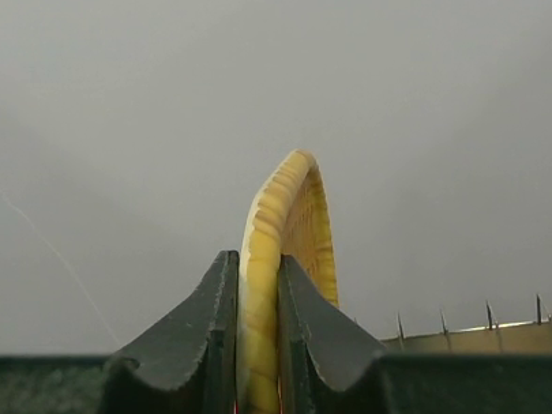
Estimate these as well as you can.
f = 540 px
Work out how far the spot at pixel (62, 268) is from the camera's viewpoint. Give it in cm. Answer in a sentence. The distance between the lens and the spot at pixel (62, 268) is 54.7 centimeters.
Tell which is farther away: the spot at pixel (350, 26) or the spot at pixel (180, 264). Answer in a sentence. Out of the spot at pixel (350, 26) and the spot at pixel (180, 264), the one further from the camera is the spot at pixel (180, 264).
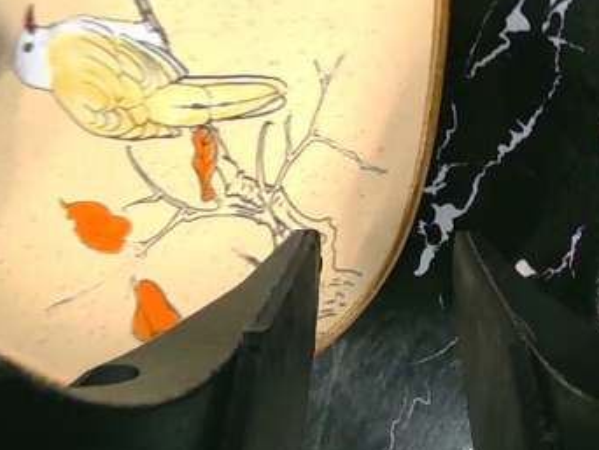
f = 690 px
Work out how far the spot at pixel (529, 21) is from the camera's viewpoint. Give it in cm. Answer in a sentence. The distance between the lens and the spot at pixel (529, 21) is 21.7 centimeters.
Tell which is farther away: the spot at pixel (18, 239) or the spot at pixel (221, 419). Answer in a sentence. Out of the spot at pixel (18, 239) and the spot at pixel (221, 419), the one further from the camera is the spot at pixel (18, 239).
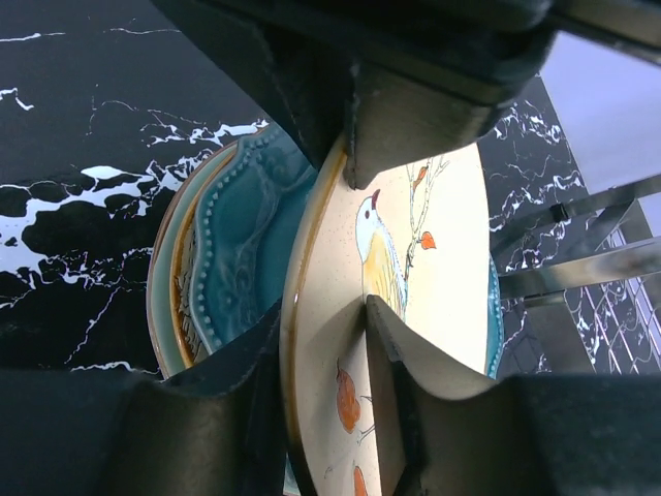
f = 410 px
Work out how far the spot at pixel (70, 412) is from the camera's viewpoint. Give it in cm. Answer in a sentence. The distance between the lens and the spot at pixel (70, 412) is 3.2 centimeters.
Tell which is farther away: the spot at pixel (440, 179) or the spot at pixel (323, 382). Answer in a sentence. Out of the spot at pixel (440, 179) and the spot at pixel (323, 382), the one further from the camera is the spot at pixel (440, 179).
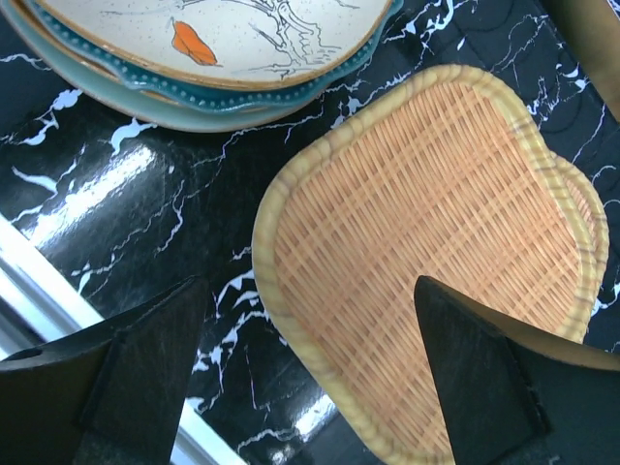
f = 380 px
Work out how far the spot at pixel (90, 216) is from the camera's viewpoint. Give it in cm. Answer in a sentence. The distance between the lens and the spot at pixel (90, 216) is 20.6 centimeters.
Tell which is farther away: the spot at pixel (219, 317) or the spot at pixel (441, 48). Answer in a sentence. Out of the spot at pixel (219, 317) and the spot at pixel (441, 48), the one further from the camera is the spot at pixel (441, 48).
